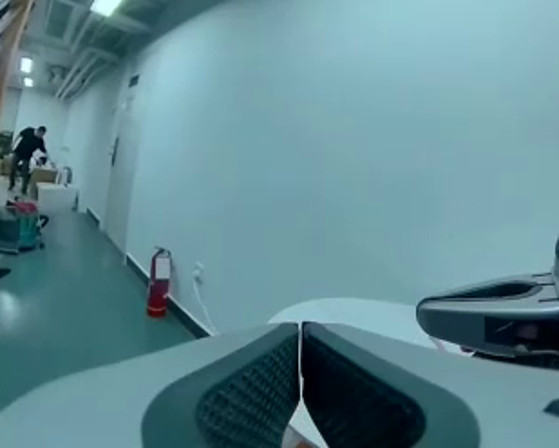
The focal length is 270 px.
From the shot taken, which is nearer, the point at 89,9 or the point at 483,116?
the point at 483,116

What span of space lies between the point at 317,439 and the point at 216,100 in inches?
66.09

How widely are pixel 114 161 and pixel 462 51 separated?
338.5 cm

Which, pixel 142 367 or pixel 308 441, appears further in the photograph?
pixel 308 441

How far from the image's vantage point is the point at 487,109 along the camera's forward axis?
65.1 centimetres

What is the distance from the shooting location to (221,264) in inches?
59.24

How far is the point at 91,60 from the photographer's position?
130.77 inches

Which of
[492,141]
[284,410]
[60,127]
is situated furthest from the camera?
[60,127]

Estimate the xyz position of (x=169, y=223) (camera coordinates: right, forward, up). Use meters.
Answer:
(-0.795, 1.924, -0.003)

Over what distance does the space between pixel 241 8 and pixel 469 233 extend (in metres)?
1.787

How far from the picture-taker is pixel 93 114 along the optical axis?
4.040 m

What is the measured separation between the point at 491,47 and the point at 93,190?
15.028ft

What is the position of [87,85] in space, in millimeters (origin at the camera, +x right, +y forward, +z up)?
(-3661, 4206, 2483)

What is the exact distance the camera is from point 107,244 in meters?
2.914

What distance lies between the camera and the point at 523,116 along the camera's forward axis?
58.2 centimetres

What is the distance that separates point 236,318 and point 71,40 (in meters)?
4.175

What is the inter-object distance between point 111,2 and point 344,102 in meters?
2.344

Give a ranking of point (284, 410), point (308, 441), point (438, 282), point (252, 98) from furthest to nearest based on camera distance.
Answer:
point (252, 98) > point (438, 282) > point (308, 441) > point (284, 410)

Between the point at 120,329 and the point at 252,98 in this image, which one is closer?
the point at 252,98

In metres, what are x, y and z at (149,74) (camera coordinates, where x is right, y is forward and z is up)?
(-1.324, 2.359, 1.449)

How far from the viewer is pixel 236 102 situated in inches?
56.33

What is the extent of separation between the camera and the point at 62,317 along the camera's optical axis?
4.965 feet

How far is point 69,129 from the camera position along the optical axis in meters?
4.494
